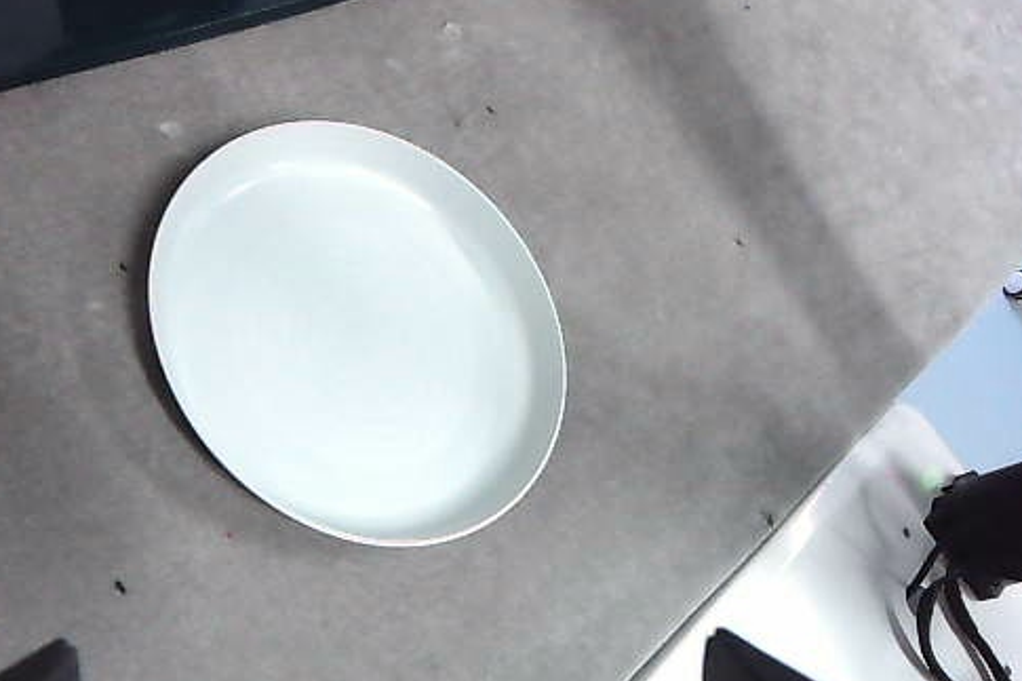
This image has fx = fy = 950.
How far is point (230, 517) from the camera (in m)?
0.358
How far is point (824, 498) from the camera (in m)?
0.512
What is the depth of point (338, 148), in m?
0.420
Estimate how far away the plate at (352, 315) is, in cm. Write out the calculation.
True span ≈ 18.7 cm
Opposite edges: (195, 171), (520, 496)
Span in the image = √((520 - 195)² + (496 - 171)²) = 460 px
Depth = focal length × true span / span in the image = 950 × 18.7 / 460 = 38.6 cm
